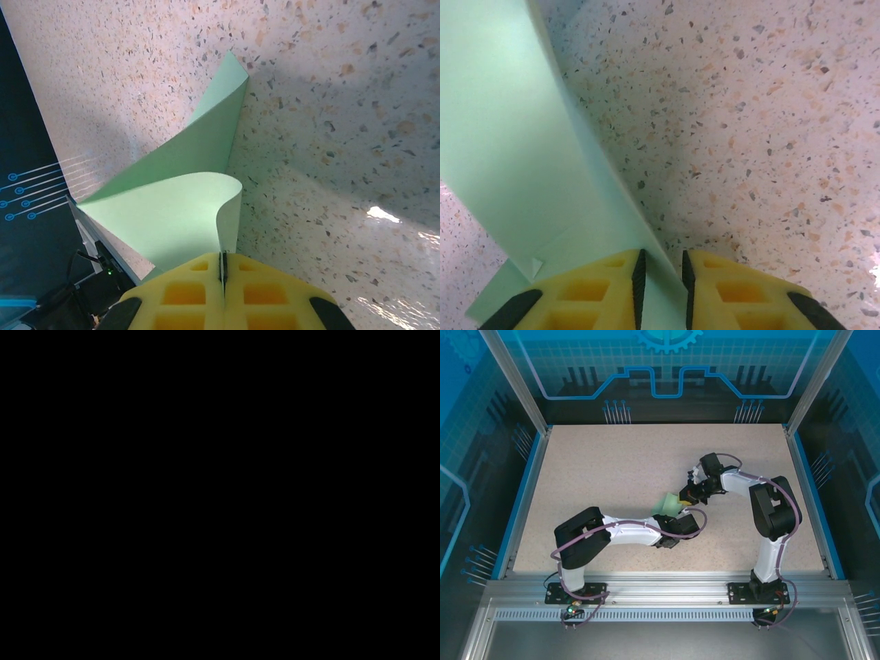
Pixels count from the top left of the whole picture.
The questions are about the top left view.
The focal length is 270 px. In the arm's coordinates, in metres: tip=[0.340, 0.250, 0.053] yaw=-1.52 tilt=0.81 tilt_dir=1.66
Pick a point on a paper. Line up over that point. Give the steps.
Paper: at (172, 206)
Going straight down, the gripper lands at: (297, 211)
Gap right in the picture ≈ -0.031 m
Gap up in the picture ≈ 0.011 m
Picture right, in the arm's axes = (cos(yaw), sin(yaw)) = (cos(-1.52), sin(-1.52)) = (0.051, -0.999)
Picture up, in the arm's axes = (-sin(yaw), cos(yaw)) = (0.999, 0.051)
Move = gap right × picture right + gap up × picture up = -0.031 × (0.051, -0.999) + 0.011 × (0.999, 0.051) = (0.009, 0.032) m
Goal = tip + move = (0.340, 0.250) + (0.009, 0.032) = (0.349, 0.282) m
Length of the move = √(0.009² + 0.032²) = 0.033 m
Lined up to begin with (within 0.02 m)? 0.033 ≥ 0.02, so no
